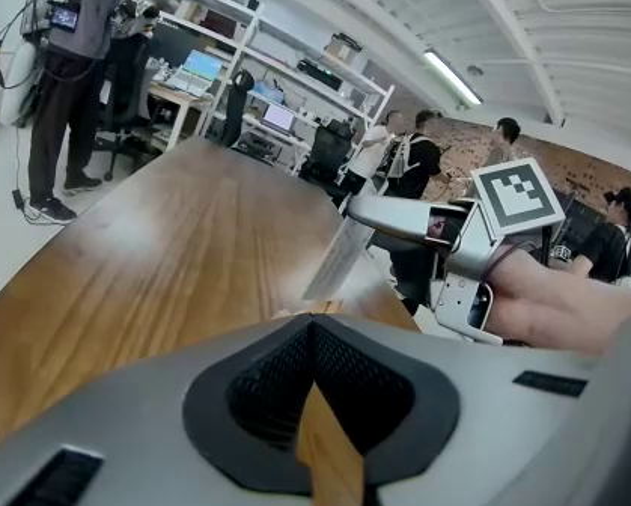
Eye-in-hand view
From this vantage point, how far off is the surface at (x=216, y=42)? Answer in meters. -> 1.734 m
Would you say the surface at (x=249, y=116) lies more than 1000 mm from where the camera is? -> Yes
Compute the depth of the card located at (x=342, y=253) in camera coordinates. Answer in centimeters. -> 24.7 cm
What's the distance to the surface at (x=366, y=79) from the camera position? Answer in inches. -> 88.9 in
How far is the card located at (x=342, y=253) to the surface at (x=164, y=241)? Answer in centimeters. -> 25.6 cm
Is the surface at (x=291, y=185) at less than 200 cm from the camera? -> Yes
